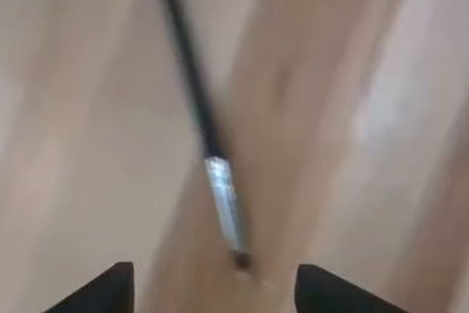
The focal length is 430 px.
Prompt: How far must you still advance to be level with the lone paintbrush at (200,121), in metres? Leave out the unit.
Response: 0.051

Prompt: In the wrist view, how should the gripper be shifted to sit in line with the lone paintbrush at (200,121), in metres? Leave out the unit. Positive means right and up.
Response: [-0.002, 0.036]

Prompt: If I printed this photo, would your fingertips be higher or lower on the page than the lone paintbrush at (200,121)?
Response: lower

